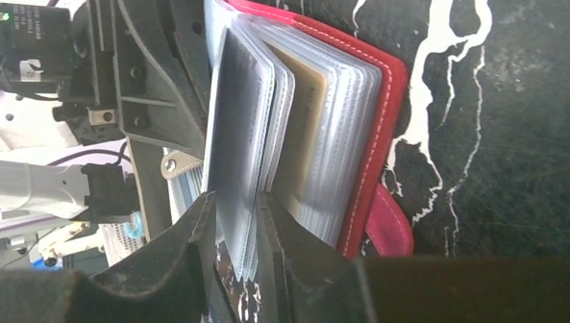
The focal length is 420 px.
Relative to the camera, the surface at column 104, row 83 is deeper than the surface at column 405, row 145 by 11.4 cm.
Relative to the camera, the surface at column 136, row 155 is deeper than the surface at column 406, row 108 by 20.2 cm.
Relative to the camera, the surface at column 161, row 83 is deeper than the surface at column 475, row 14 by 12.3 cm.
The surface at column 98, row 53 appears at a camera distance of 24.1 cm.
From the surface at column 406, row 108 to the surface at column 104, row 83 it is 19.2 cm.
